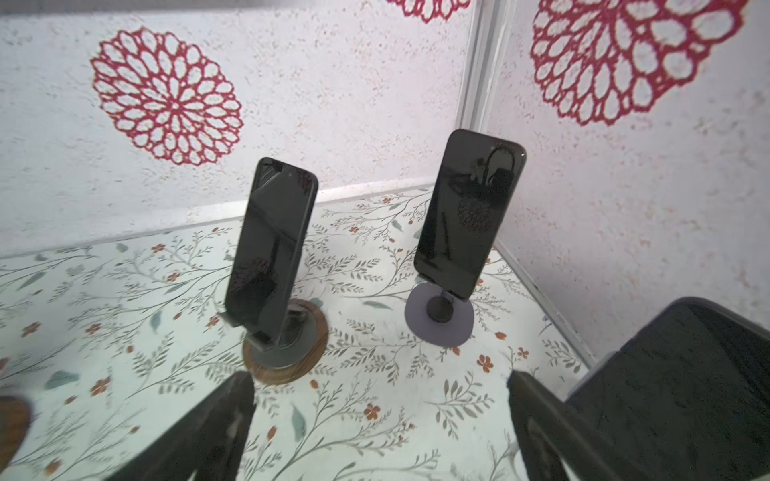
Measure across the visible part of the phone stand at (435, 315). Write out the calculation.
Physical size ~ 8.3 cm
Edges: (406, 301), (471, 332)
Apparent size = sqrt((471 - 406)**2 + (332 - 301)**2) = 72 px
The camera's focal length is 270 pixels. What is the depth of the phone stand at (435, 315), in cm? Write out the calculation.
Distance from the camera = focal length * physical size / apparent size = 270 * 8.3 / 72 = 31.1 cm
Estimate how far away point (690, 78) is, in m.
0.219
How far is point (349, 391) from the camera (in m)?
0.271
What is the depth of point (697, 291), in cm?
23.8
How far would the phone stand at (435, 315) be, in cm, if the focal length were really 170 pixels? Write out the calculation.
Distance from the camera = focal length * physical size / apparent size = 170 * 8.3 / 72 = 19.6 cm
